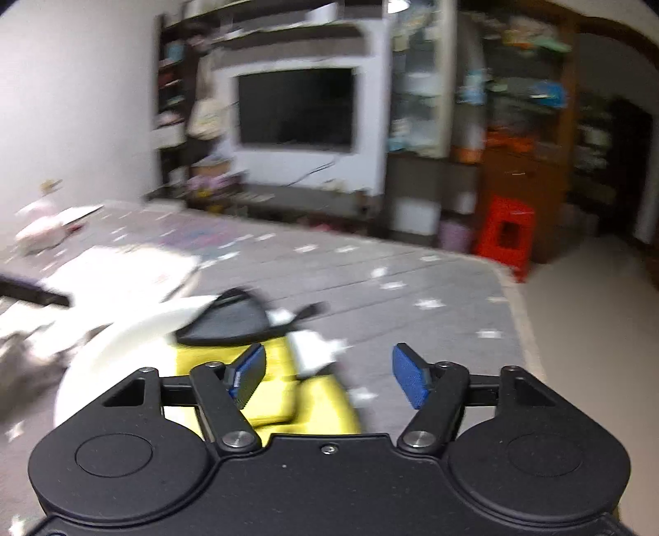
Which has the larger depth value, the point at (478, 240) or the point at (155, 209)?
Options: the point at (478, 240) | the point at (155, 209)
the point at (478, 240)

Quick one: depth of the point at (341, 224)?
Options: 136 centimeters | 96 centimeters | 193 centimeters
193 centimeters

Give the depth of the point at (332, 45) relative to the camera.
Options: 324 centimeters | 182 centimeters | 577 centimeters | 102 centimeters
182 centimeters

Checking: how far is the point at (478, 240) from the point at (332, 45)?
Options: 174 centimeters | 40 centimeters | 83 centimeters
174 centimeters

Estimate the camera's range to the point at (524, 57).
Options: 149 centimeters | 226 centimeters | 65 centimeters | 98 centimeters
149 centimeters

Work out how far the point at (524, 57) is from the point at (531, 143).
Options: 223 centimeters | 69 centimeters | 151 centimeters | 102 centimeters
69 centimeters

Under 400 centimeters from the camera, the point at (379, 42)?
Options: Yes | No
Yes

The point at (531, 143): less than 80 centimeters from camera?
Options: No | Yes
No

